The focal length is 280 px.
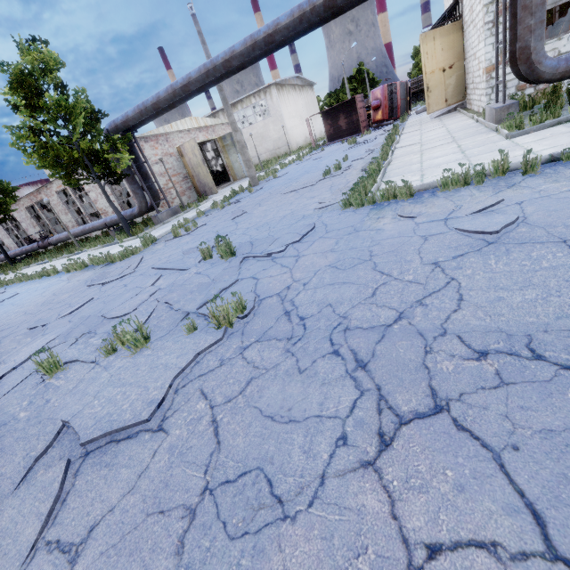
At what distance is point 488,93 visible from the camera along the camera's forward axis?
11.7 metres

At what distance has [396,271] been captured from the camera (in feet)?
11.4

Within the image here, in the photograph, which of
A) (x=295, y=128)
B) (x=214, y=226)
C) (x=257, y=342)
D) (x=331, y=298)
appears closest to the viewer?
(x=257, y=342)

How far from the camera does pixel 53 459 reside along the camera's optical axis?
8.50 feet

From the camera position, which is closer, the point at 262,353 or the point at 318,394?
the point at 318,394

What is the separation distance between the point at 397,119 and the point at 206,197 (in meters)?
18.3

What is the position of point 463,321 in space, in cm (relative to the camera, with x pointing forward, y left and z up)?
(241, -151, -31)

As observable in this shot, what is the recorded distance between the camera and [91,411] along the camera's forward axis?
2902mm

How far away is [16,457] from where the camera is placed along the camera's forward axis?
2699mm

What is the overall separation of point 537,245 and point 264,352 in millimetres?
3073

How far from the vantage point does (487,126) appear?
9.42 m

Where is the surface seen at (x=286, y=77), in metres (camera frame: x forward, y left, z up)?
(35.31, -0.17, 25.66)

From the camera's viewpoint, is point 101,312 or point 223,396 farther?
point 101,312

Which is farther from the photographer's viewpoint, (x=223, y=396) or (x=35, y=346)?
(x=35, y=346)

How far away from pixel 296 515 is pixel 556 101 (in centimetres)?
1198

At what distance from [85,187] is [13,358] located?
21.4 m

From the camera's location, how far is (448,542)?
1.29m

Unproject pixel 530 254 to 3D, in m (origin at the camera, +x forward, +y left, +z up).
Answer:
(2.90, -2.50, 0.31)

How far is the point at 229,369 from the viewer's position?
289 centimetres

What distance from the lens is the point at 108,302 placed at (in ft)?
20.4

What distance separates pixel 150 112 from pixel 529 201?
14772 millimetres

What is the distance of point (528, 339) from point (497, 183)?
4.03 m

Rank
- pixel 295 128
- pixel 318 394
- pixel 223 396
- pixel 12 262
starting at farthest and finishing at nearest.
pixel 295 128 > pixel 12 262 > pixel 223 396 > pixel 318 394
